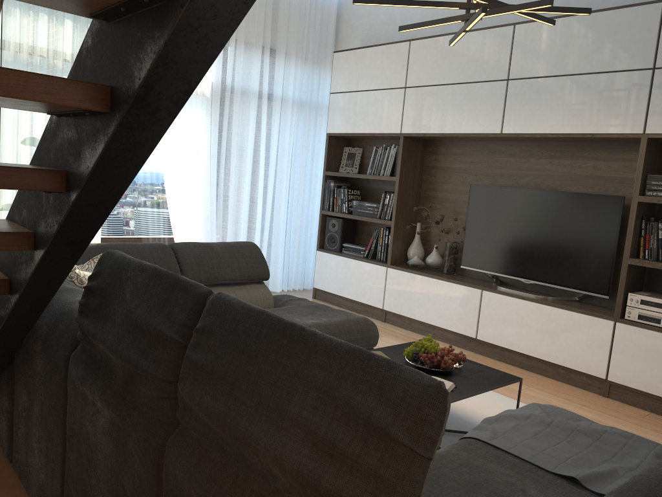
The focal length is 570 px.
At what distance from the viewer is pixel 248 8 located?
0.92 metres

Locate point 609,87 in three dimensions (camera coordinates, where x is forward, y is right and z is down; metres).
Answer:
(3.67, 1.78, -1.03)

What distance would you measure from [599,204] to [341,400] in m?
3.58

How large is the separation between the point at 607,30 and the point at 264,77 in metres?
3.09

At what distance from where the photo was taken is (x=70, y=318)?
1856 millimetres

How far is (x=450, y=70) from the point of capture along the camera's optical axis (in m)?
4.59

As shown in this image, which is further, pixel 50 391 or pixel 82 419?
pixel 50 391

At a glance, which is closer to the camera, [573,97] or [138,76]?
[138,76]

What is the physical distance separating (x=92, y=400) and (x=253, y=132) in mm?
4303

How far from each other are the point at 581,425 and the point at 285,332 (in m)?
1.47

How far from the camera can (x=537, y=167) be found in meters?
4.40

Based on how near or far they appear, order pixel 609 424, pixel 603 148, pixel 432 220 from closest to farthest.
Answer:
pixel 609 424 → pixel 603 148 → pixel 432 220

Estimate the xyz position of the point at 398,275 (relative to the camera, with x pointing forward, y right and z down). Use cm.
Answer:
(504, 59, 24)

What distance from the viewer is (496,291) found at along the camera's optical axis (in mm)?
4332

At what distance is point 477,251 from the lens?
4.66 meters

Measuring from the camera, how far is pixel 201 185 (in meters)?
5.19

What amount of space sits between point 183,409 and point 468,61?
13.0 feet

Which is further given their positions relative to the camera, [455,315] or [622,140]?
[455,315]

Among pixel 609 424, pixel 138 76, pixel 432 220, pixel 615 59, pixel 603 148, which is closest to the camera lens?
pixel 138 76

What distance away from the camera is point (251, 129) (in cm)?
555

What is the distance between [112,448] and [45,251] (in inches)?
20.6

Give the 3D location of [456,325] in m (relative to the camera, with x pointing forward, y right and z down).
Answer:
(4.58, 1.01, 0.62)

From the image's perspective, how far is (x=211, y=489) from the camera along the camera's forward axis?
3.52 ft
